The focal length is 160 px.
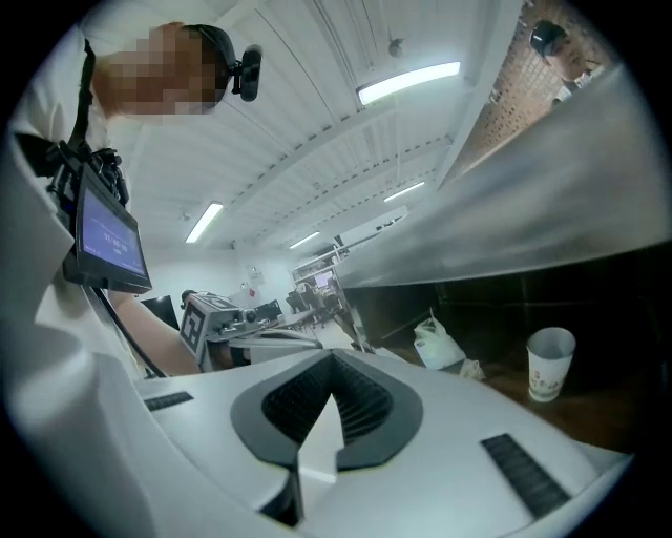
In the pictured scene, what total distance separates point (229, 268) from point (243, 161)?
2584 mm

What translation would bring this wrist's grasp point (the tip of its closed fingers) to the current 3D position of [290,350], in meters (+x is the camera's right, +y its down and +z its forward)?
(-0.042, 0.034, 0.047)

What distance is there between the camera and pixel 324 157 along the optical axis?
7.081 feet

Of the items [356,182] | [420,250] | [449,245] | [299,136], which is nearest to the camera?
[449,245]

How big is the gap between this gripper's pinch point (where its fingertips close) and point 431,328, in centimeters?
38.3

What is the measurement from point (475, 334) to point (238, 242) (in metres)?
4.512

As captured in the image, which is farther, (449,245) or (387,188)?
(387,188)

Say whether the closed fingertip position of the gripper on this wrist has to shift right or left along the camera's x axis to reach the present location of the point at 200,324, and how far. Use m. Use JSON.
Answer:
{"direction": "left", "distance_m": 0.151}

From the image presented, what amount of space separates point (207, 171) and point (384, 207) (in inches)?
143.17

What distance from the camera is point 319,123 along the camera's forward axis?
1.541m

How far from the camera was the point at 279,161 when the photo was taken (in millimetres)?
1952

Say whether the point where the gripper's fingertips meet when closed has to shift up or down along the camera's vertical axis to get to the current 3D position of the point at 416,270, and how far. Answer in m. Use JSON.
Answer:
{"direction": "up", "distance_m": 0.050}

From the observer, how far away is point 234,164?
164.8cm

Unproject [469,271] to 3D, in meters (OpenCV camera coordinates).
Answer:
(0.119, 0.003, 0.118)

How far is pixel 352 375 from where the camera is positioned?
83 mm

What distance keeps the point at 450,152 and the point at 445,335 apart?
12.158 feet

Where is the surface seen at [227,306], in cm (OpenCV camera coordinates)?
(-14.9, 5.2, 18.8)

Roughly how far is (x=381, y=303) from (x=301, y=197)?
10.133 feet

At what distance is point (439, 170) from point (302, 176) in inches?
123.53

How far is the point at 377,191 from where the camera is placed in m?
3.648

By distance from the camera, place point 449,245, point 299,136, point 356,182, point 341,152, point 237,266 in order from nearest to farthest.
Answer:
1. point 449,245
2. point 299,136
3. point 341,152
4. point 356,182
5. point 237,266

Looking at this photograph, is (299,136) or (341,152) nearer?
(299,136)

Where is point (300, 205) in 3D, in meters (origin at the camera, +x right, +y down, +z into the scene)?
(-0.800, -1.397, 3.364)

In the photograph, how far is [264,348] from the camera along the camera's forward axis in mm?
152

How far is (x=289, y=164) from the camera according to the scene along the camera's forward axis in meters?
1.933

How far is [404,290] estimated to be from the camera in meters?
0.589
